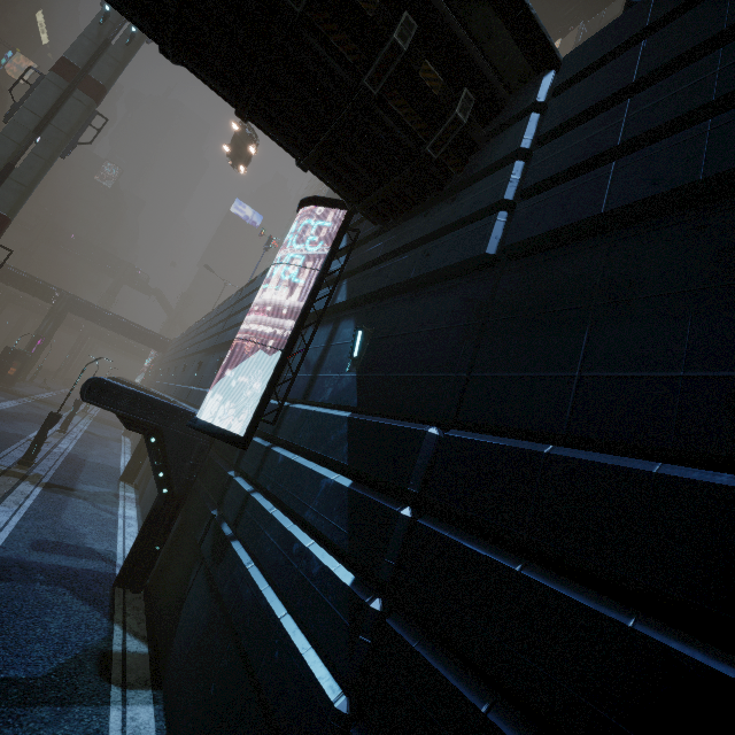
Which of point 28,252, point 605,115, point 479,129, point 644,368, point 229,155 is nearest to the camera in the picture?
point 644,368

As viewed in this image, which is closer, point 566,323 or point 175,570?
point 566,323

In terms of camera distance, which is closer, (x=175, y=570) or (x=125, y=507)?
(x=175, y=570)

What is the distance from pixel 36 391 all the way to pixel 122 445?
73.5 feet

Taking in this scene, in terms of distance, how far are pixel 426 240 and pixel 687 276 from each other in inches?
161

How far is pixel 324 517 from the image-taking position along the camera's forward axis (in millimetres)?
5051

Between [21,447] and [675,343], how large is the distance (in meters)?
26.2

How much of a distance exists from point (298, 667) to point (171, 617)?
5830mm

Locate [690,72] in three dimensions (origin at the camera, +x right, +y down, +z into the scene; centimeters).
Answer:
(318, -290, 361)

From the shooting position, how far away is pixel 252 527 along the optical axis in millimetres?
6617

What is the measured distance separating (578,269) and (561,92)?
332cm

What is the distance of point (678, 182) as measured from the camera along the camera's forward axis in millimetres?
3205

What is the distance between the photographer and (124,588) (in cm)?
996

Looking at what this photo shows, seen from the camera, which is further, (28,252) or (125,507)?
(28,252)

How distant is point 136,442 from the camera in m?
30.7

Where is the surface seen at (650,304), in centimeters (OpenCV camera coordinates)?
(242, -53, 314)

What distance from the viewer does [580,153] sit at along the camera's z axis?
170 inches

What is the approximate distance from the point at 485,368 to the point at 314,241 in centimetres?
992

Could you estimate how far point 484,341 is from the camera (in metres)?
4.48

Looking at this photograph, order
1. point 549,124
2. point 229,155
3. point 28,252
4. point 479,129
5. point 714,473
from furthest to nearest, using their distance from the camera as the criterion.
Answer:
point 28,252 → point 229,155 → point 479,129 → point 549,124 → point 714,473

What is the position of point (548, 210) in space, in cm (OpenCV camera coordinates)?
(212, -184, 431)

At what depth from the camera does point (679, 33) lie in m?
3.95

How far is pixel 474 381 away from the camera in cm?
430
